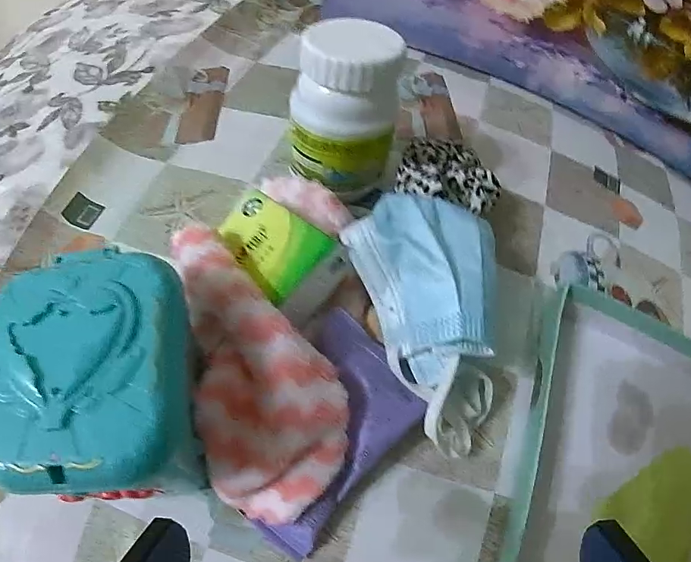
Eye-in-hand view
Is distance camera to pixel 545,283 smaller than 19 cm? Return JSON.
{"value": false}
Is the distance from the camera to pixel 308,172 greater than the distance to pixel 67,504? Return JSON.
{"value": true}
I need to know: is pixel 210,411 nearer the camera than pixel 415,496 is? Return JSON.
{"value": true}
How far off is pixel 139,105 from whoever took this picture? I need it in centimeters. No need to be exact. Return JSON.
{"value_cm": 31}
